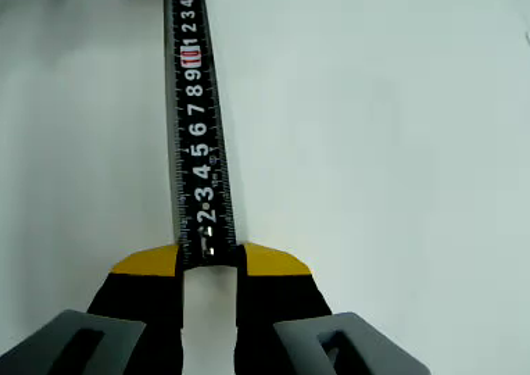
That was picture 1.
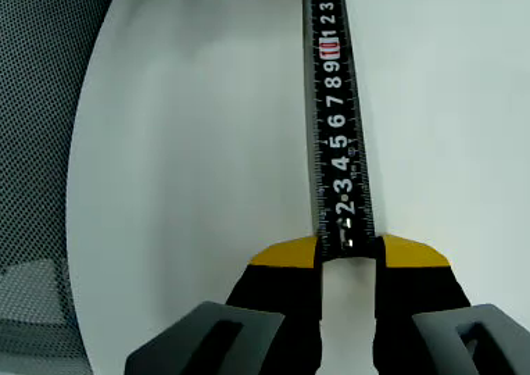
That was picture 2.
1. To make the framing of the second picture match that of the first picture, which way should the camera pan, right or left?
right
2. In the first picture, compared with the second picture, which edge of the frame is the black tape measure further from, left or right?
right
